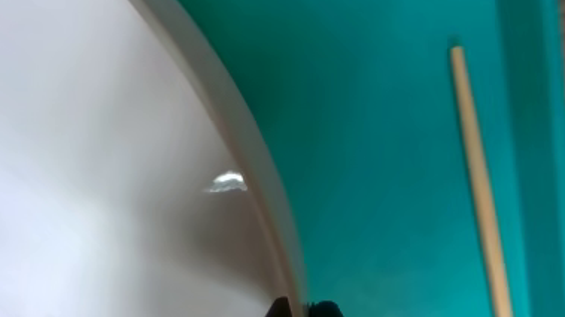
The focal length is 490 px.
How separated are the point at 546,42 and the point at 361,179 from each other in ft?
0.277

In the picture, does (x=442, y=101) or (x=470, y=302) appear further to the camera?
(x=470, y=302)

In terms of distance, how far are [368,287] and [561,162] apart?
0.304ft

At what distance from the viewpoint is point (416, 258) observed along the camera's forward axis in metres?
0.202

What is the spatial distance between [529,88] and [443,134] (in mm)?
35

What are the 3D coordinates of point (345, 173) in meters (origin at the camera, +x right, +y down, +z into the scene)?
(0.026, 0.006, 0.197)

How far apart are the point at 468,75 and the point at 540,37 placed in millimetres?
27

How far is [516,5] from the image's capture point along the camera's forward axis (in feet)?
0.547

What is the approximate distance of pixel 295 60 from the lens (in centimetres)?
18.7

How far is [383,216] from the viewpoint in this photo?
0.199 m

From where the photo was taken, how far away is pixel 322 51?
184 millimetres

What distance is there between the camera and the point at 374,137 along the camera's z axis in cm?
19.1

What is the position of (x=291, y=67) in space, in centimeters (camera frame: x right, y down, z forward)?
(0.4, -3.5, 18.8)

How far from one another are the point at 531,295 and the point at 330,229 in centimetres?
9.0

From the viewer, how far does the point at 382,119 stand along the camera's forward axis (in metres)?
0.188

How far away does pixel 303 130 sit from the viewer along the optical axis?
0.194 metres

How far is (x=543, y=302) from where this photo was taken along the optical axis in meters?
0.197

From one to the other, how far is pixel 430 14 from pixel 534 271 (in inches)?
4.48

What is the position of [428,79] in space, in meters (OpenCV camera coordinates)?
(0.056, -0.030, 0.181)
